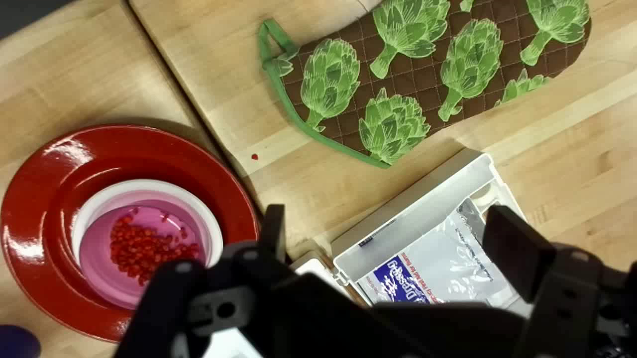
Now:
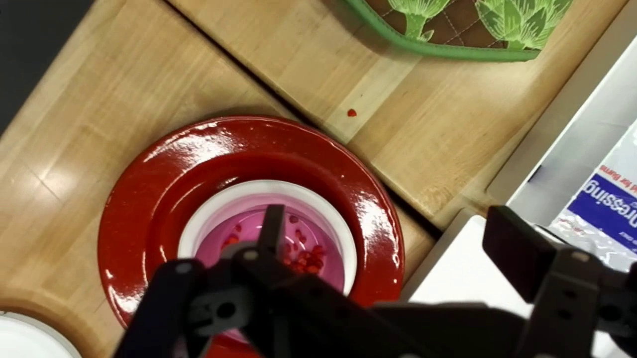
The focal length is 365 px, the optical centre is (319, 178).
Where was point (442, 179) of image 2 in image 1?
[304, 225]
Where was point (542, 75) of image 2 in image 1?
[390, 179]
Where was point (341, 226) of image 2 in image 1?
[217, 236]
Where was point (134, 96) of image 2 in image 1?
[85, 82]
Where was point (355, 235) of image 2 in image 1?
[226, 245]
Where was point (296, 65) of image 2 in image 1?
[225, 108]
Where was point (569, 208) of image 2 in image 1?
[374, 272]
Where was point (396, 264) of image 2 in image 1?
hidden
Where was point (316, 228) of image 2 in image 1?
[196, 230]
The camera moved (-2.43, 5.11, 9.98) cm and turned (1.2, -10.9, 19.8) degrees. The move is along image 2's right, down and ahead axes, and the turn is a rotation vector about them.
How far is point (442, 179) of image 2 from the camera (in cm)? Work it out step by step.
Same point in image 1: (304, 225)
Lens distortion: small
With the camera's turn undone = (304, 225) rotated by (-1.2, 10.9, -19.8) degrees = (391, 224)
Parallax in x = 391 − 442 = -51 px
Pixels from centre = 391 − 319 = 72 px
Depth = (focal length × move right − pixels from centre × move ahead) / parallax = (365 × (-2.43) − 72 × 9.98) / (-51) = (-886.95 − 718.56) / (-51) = -1605.51 / (-51) = 31.5 cm
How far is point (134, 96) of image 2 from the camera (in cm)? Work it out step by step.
Same point in image 1: (85, 82)
Lens distortion: small
With the camera's turn undone = (85, 82) rotated by (-1.2, 10.9, -19.8) degrees = (158, 164)
Parallax in y = 164 − 96 = 68 px
Pixels from centre = 164 − 178 = -14 px
Depth = (focal length × move down − pixels from centre × move ahead) / parallax = (365 × 5.11 − (-14) × 9.98) / 68 = (1865.15 − (-139.72)) / 68 = 2004.87 / 68 = 29.5 cm
